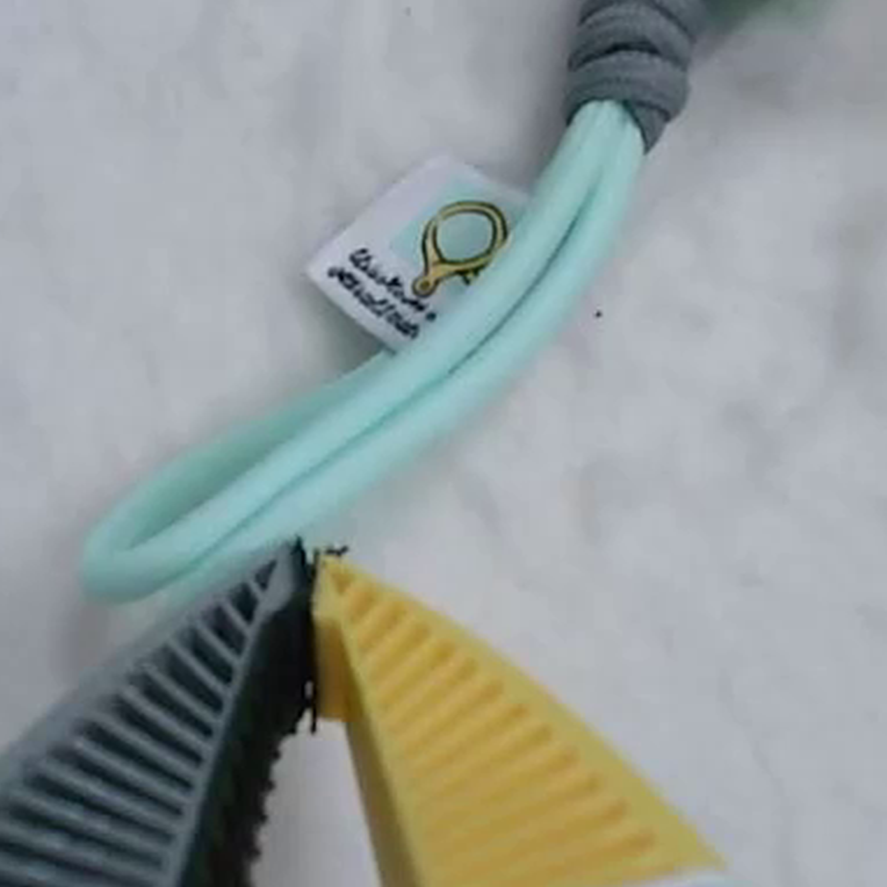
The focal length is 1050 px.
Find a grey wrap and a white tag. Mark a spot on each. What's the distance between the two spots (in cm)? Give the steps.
Grey wrap: pixel (651, 1), depth ≈ 16.1 cm
White tag: pixel (419, 256), depth ≈ 16.7 cm
Difference in the image plane ≈ 5.2 cm
Depth difference = 16.7 - 16.1 = 0.6 cm
Distance = √(difference in the image plane² + depth difference²) = √(5.2² + 0.6²) = 5.2 cm
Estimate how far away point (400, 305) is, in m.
0.166
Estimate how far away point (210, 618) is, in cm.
11.9
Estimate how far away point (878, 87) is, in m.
0.162
